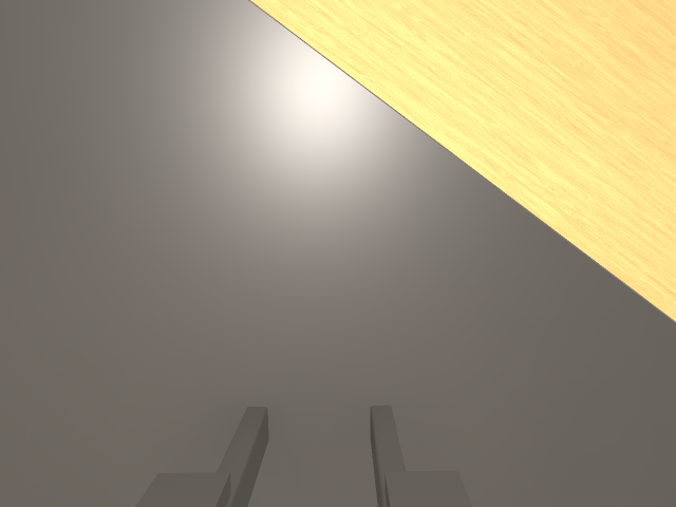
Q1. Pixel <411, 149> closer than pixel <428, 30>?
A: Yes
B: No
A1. A: Yes

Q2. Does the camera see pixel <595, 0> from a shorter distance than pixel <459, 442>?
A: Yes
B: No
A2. B: No

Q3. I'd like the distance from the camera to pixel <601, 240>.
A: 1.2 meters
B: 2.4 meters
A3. A: 1.2 meters

